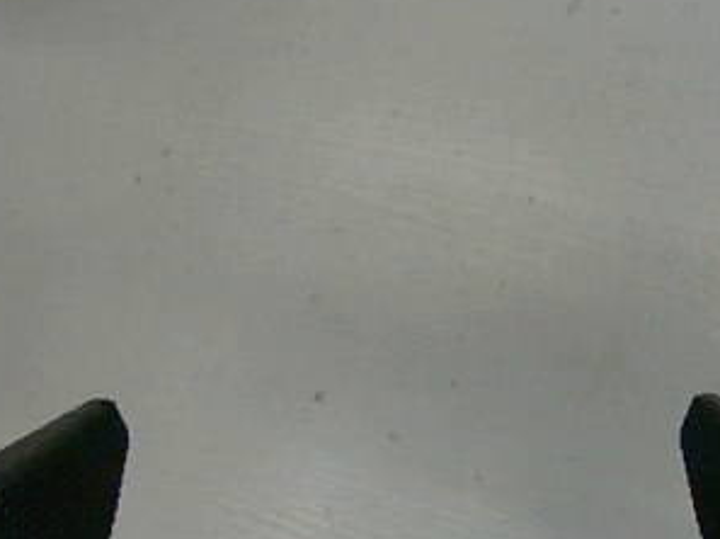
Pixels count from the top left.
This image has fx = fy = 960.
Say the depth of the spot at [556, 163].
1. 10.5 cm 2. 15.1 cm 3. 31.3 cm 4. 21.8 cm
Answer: 3.
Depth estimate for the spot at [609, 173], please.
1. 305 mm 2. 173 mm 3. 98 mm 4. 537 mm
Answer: 1.
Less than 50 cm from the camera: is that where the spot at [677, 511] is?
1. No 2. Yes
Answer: 2.
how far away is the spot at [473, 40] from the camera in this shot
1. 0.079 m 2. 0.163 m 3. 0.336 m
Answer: 3.
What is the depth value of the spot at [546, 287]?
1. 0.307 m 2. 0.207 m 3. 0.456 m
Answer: 1.
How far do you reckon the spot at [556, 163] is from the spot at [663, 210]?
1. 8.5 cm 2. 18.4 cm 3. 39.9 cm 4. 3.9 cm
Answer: 4.
